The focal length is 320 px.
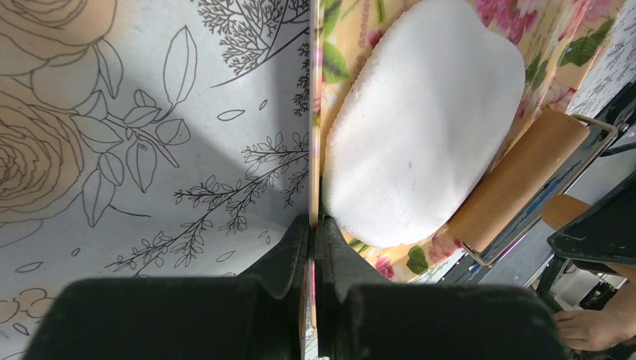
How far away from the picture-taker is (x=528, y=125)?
0.757 ft

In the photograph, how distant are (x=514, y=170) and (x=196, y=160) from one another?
205 millimetres

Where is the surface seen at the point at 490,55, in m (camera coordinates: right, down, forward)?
(0.081, -0.061, 0.152)

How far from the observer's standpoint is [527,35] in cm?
16.8

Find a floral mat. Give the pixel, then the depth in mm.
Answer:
(577, 31), 202 mm

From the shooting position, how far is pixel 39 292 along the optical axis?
0.098 m

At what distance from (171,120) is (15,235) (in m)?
0.051

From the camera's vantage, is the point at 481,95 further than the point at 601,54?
No

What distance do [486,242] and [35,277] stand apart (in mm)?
236

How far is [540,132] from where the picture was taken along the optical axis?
214 mm

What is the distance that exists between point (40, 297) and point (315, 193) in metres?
0.094

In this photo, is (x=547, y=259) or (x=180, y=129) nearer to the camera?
(x=180, y=129)

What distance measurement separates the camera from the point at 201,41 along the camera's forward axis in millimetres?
86

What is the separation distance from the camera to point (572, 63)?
21.6 cm

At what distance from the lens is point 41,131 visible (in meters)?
0.077

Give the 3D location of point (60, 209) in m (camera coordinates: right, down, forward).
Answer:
(-0.072, 0.007, 0.088)

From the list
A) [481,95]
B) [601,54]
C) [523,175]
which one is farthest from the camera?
[601,54]

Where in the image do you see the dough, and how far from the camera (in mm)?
(420,127), 145 mm

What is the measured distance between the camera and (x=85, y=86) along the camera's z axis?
0.077 m
